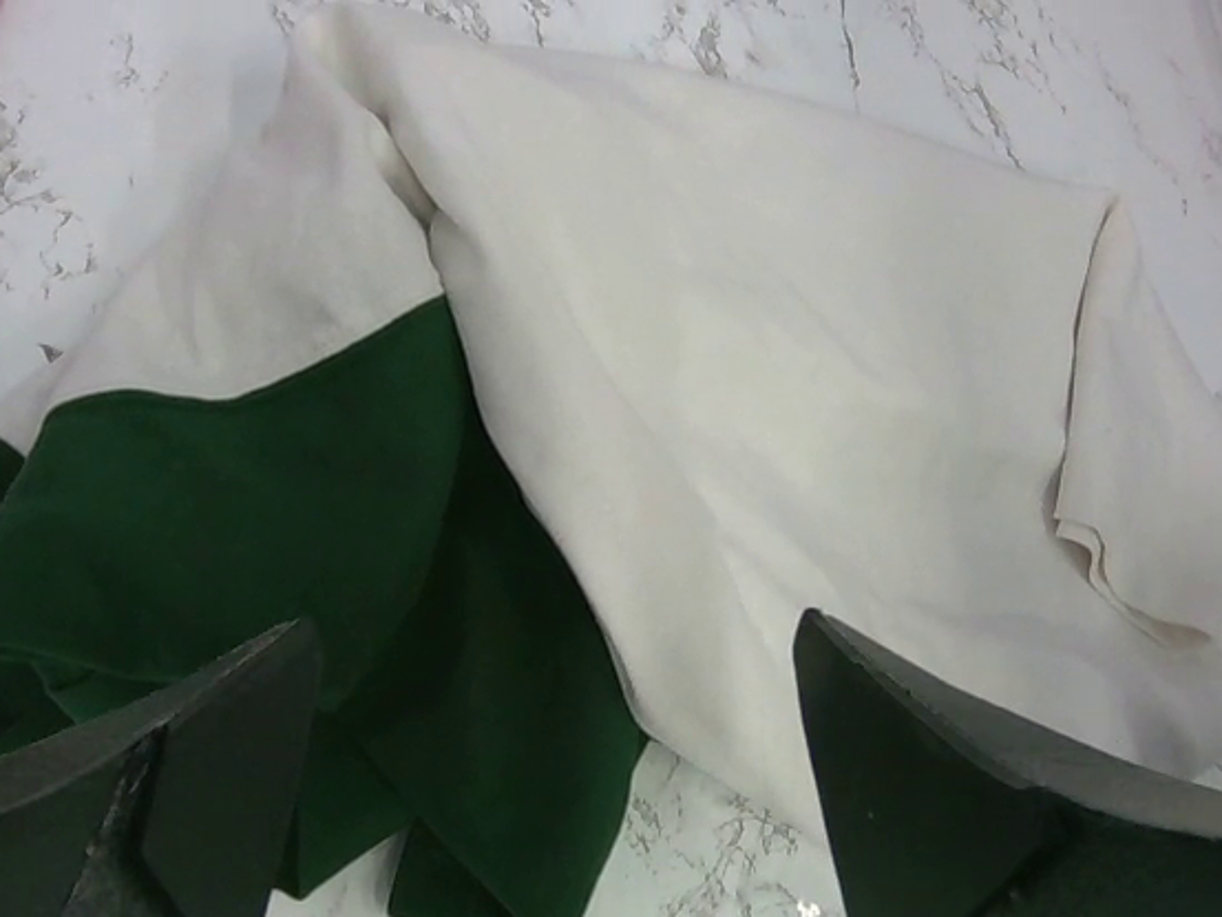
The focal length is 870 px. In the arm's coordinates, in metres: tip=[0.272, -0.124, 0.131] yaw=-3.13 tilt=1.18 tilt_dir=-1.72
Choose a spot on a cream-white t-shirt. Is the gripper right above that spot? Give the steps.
Cream-white t-shirt: pixel (772, 374)
Spot straight below the gripper: (435, 691)
Gap right in the picture ≈ 0.127 m
Gap up in the picture ≈ 0.123 m
Picture right, in the arm's axes = (cos(yaw), sin(yaw)) = (cos(-3.13), sin(-3.13)) = (-1.000, -0.012)
Picture up, in the arm's axes = (-sin(yaw), cos(yaw)) = (0.012, -1.000)
Move = gap right × picture right + gap up × picture up = 0.127 × (-1.000, -0.012) + 0.123 × (0.012, -1.000) = (-0.126, -0.125) m
New position = tip + move = (0.272, -0.124) + (-0.126, -0.125) = (0.146, -0.249) m
Distance to move = √((-0.126)² + (-0.125)²) = 0.177 m
Lined up (within 0.02 m)? 0.177 ≥ 0.02, so no
